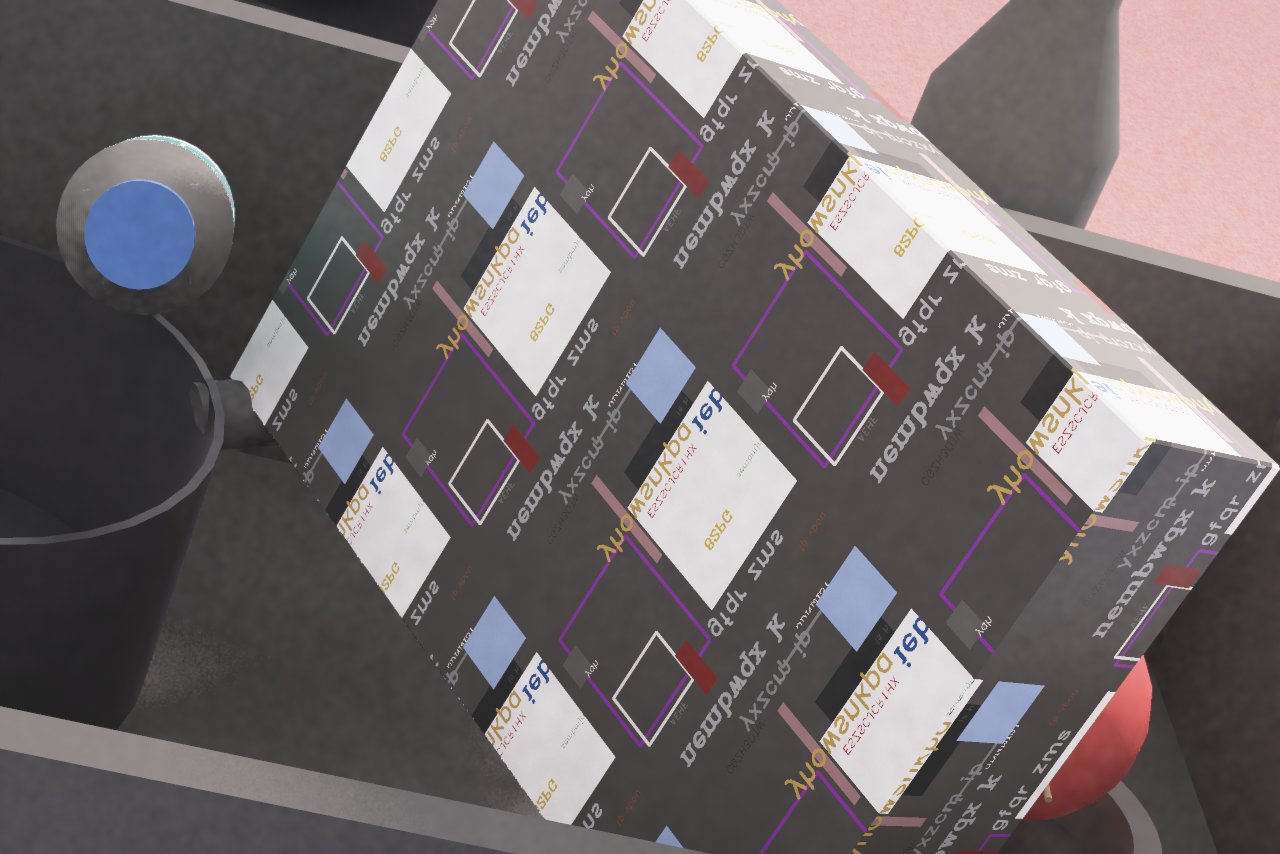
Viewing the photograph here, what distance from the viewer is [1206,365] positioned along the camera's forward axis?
39.56 inches

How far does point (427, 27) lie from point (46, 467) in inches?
8.54

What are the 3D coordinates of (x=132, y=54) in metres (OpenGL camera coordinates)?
(-0.169, 0.124, -0.911)

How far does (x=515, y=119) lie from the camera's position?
78.1 cm

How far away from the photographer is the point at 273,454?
1000 mm

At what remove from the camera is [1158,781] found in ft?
3.321

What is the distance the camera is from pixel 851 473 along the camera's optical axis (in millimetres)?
675

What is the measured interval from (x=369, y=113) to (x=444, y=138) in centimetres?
13.3

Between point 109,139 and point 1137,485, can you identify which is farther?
point 109,139

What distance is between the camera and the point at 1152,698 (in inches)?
41.68

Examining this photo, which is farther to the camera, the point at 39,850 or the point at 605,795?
the point at 605,795

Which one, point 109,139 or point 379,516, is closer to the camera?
point 379,516

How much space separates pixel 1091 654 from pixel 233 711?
0.323 m

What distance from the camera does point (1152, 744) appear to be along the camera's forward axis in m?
1.032

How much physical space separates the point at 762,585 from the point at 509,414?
4.35 inches

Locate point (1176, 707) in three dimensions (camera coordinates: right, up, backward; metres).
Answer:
(0.206, -0.108, -1.047)

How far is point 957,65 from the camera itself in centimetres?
100.1
